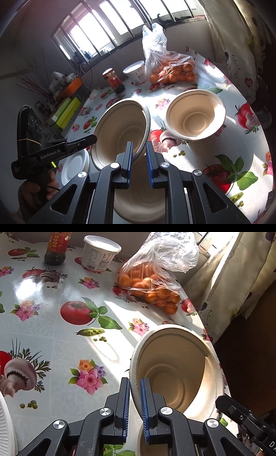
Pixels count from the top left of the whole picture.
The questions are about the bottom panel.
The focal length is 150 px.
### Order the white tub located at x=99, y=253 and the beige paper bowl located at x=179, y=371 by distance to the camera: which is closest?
beige paper bowl

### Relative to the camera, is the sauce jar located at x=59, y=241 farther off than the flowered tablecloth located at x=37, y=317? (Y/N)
Y

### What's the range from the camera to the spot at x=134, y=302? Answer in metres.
0.391

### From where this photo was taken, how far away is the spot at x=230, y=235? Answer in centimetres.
49.7

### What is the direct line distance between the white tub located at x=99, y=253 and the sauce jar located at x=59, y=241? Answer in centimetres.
11.8

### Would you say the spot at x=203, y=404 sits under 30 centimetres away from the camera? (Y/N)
Y

